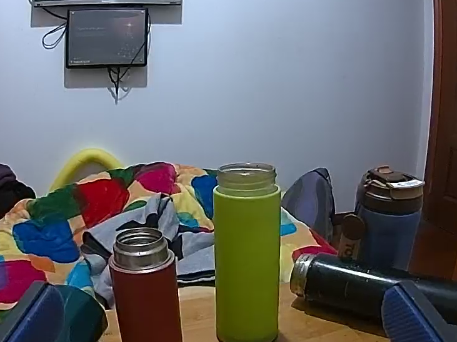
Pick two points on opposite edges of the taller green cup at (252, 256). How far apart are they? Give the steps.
Real size ≈ 6.0 cm
Endpoints: (215, 256), (279, 256)
Size in the image = 279 − 215 = 64 px
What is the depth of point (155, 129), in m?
1.97
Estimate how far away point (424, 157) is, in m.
2.50
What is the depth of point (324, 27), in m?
2.11
